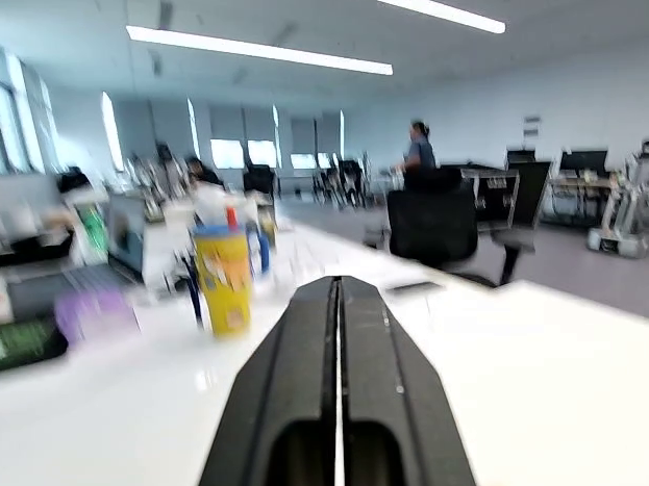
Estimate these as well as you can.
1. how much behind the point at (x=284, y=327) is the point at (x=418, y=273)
The point at (x=418, y=273) is farther by 75.9 cm.
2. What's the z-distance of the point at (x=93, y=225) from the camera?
Roughly 119.4 cm.
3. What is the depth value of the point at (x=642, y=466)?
It's about 28.2 cm away.
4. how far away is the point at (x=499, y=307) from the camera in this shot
The camera is 62.5 cm from the point at (x=499, y=307).
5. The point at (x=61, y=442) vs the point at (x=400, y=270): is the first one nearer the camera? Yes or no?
yes
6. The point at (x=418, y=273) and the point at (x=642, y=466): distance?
Close to 56.9 cm.
